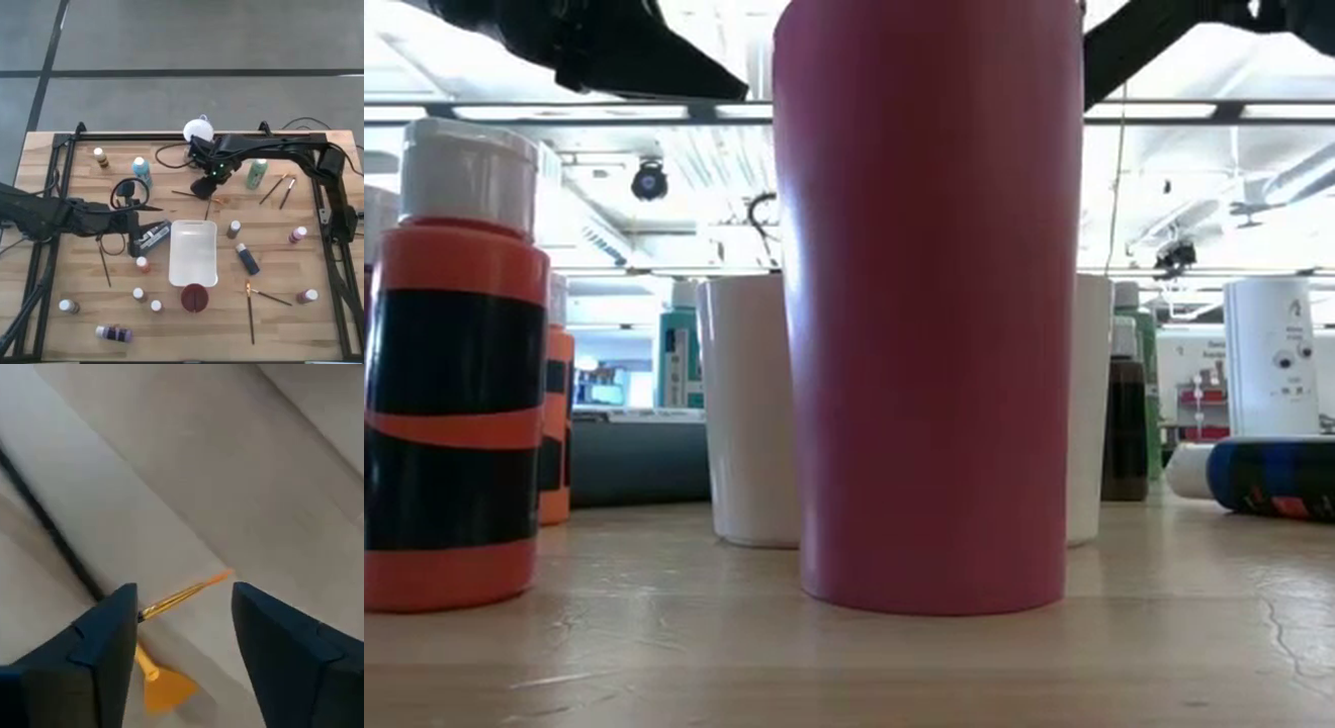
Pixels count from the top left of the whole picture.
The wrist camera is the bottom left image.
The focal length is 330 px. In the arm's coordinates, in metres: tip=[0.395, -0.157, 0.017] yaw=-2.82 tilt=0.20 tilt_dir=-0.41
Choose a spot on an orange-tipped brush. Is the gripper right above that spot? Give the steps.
Orange-tipped brush: at (178, 602)
Going straight down, the gripper lands at: (196, 577)
Error right in the picture ≈ -0.007 m
Error up in the picture ≈ -0.011 m
Picture right, in the arm's axes = (cos(yaw), sin(yaw)) = (cos(-2.82), sin(-2.82)) = (-0.949, -0.316)
Picture up, in the arm's axes = (-sin(yaw), cos(yaw)) = (0.316, -0.949)
Move = error right × picture right + error up × picture up = -0.007 × (-0.949, -0.316) + (-0.011) × (0.316, -0.949) = (0.003, 0.013) m
New position = tip + move = (0.395, -0.157) + (0.003, 0.013) = (0.398, -0.144) m
Distance to move = √(0.003² + 0.013²) = 0.013 m
Lined up (within 0.02 m)? 0.013 < 0.02, so yes
